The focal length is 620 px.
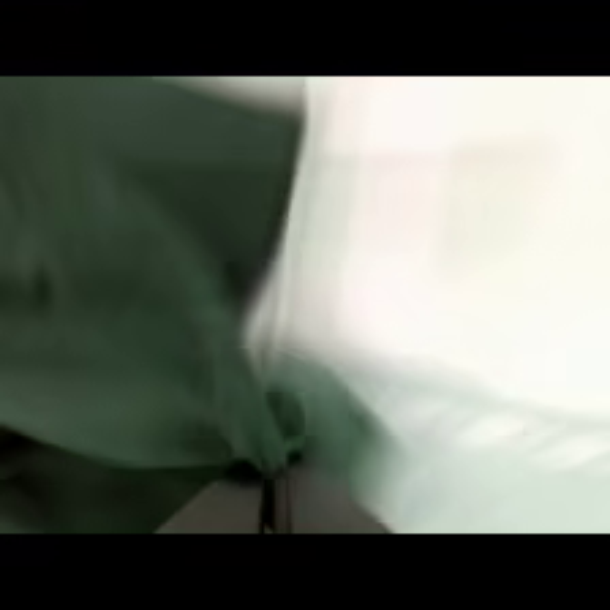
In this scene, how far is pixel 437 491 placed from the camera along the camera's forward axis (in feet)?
0.942

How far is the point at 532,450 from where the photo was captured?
267 millimetres

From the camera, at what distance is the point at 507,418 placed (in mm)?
269

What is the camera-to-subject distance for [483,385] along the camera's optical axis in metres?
0.271

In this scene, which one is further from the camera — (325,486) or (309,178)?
(309,178)

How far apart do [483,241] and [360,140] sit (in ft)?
0.223

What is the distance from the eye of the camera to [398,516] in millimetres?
295

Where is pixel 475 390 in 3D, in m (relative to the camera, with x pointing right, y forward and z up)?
(0.092, 0.272, -0.022)

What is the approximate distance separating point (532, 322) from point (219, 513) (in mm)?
173

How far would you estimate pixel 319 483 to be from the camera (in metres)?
0.160

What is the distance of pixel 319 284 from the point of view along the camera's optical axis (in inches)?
11.61

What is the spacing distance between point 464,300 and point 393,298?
0.031 meters

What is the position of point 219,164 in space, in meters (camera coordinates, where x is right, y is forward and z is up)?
(-0.022, 0.301, 0.085)

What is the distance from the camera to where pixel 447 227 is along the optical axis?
0.262 meters

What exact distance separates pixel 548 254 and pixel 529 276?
0.036 feet

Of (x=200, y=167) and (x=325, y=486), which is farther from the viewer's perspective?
(x=200, y=167)

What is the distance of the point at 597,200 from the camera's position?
0.234 m

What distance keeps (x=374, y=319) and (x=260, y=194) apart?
80 mm

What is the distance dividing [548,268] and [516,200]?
3.0cm

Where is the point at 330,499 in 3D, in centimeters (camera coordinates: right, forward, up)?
(1.6, 14.9, -3.8)

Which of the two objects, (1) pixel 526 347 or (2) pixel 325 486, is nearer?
(2) pixel 325 486
